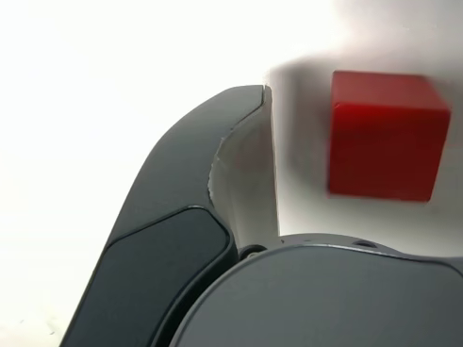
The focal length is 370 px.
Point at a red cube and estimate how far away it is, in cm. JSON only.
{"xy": [387, 135], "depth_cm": 12.6}
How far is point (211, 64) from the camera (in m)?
0.174
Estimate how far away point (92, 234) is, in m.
0.238
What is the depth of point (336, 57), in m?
0.163
